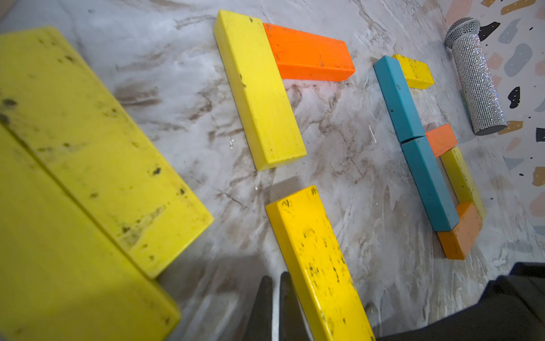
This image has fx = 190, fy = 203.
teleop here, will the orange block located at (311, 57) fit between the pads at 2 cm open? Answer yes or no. no
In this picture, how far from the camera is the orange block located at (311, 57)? 14.1 cm, roughly.
